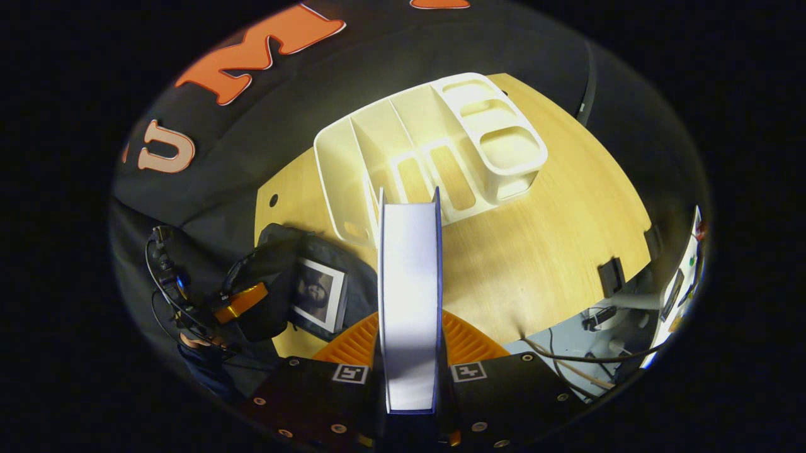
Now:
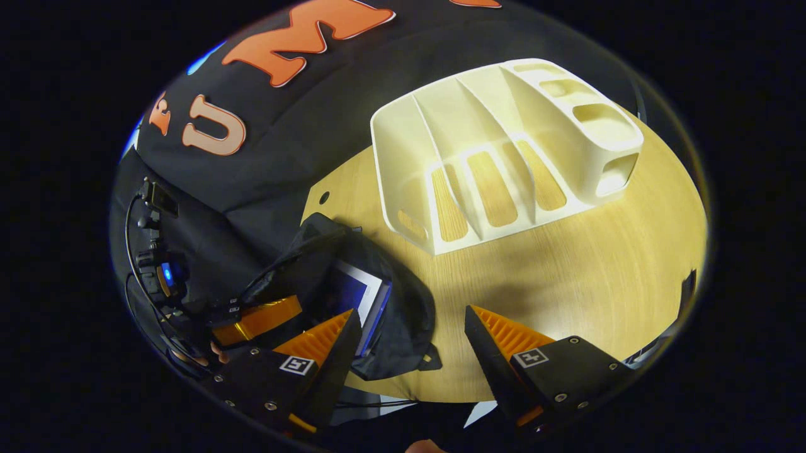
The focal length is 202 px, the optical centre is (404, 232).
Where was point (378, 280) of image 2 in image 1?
[339, 272]
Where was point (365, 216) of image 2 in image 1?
[314, 215]
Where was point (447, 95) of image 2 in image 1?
[379, 114]
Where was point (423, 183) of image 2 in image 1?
[360, 188]
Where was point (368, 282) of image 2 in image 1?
[332, 274]
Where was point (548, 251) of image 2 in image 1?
[461, 244]
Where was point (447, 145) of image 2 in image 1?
[380, 154]
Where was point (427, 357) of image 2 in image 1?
hidden
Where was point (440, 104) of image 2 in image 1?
[373, 122]
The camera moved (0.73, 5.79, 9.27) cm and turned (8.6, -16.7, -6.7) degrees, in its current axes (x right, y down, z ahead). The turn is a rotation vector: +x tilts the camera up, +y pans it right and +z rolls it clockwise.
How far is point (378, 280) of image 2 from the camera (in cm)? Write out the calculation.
In image 1: (339, 272)
Lens distortion: too large to triangulate
Estimated depth ≈ 30.6 cm
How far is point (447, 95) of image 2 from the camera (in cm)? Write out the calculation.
In image 1: (379, 114)
Lens distortion: too large to triangulate
Estimated depth ≈ 24.4 cm
